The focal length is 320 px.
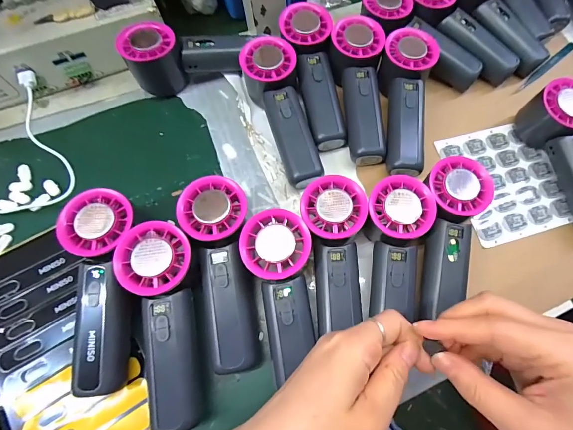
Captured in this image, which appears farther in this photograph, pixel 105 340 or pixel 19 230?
pixel 19 230

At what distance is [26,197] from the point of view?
13.94 inches

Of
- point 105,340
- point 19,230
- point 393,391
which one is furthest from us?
point 19,230

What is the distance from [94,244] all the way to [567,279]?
1.398ft

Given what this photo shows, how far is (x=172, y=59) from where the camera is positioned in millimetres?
363

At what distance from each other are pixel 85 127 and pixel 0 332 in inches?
8.27

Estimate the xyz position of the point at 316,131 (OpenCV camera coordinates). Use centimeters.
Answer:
(3.3, -8.6, 33.4)

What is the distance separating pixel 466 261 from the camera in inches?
10.32

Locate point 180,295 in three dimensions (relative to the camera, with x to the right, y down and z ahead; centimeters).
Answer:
(-8.4, 6.6, 27.5)

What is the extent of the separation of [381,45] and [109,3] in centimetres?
29.2

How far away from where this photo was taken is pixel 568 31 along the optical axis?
0.394 meters

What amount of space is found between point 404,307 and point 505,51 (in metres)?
0.327

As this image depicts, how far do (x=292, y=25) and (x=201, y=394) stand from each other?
362 millimetres

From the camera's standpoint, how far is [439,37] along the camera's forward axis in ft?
1.167

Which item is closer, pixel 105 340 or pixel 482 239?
pixel 105 340

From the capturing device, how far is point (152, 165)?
0.355 m

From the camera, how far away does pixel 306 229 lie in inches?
10.50

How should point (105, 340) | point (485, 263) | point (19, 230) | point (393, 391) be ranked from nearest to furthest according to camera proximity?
1. point (393, 391)
2. point (105, 340)
3. point (485, 263)
4. point (19, 230)

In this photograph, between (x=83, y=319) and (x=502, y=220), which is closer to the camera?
(x=83, y=319)

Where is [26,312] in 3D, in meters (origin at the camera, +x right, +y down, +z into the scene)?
(-0.224, 0.085, 0.310)

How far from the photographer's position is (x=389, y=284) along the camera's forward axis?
0.260 metres

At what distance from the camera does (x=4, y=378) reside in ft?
0.942

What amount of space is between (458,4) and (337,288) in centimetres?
36.2
